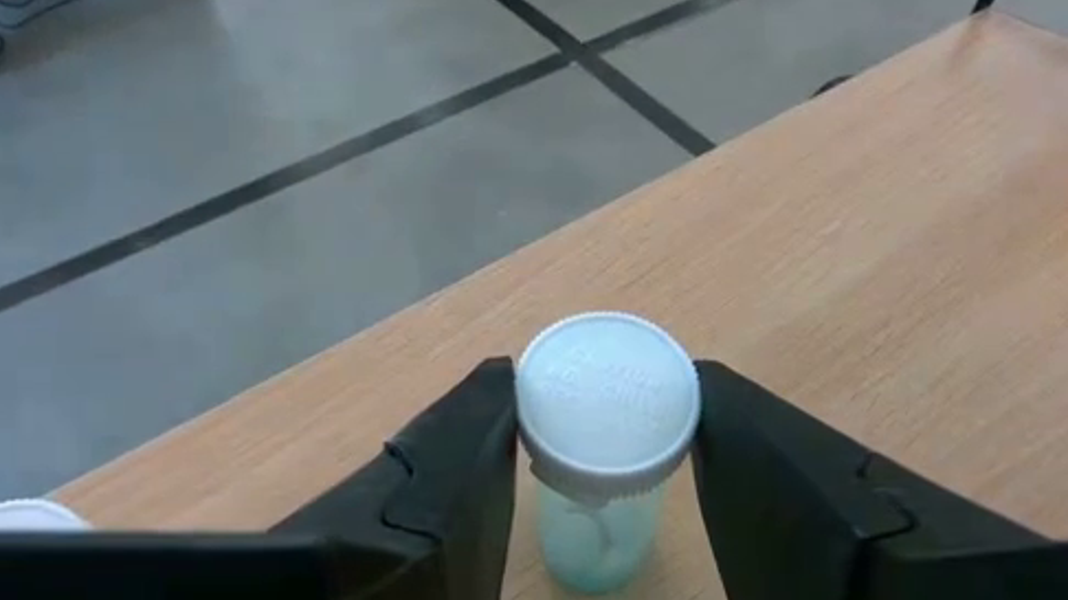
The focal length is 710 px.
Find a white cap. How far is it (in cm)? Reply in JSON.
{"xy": [605, 372], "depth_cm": 10.1}
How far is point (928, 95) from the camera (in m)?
0.239
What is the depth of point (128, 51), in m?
2.092
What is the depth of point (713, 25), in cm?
203.5
